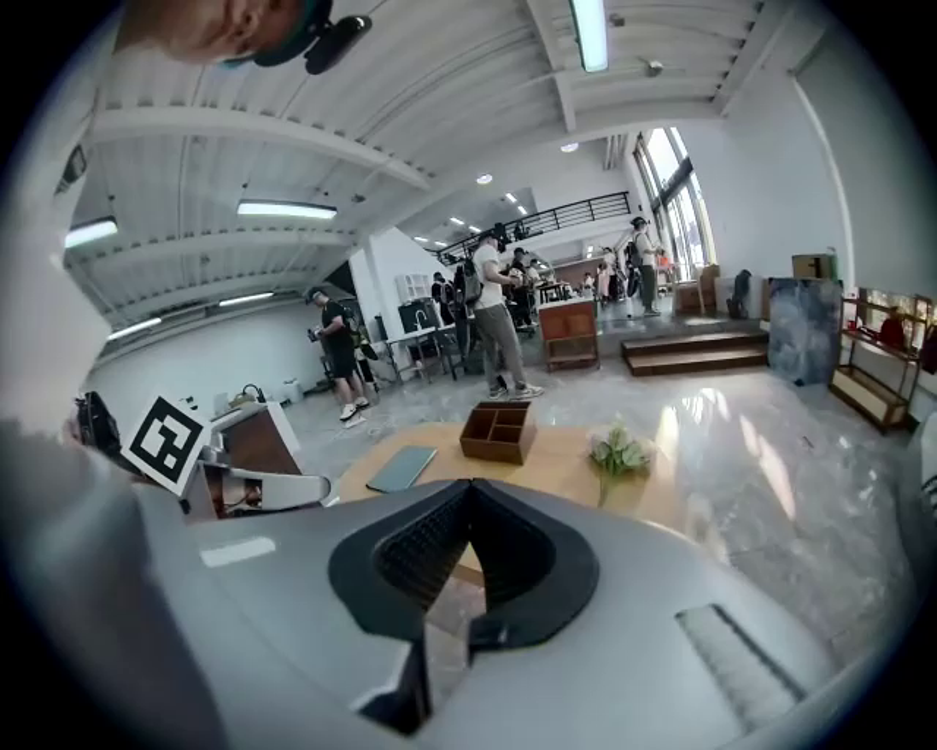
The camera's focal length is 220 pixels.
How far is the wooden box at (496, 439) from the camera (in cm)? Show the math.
True size ≈ 16.5 cm
Edges: (494, 460), (502, 404)
Size in the image = sqrt((502 - 494)^2 + (460 - 404)^2) = 57 px
Depth = focal length * true size / size in the image = 220 * 16.5 / 57 = 63.7 cm
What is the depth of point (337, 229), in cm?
286.3
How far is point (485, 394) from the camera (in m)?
2.296
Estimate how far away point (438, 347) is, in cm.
348.9
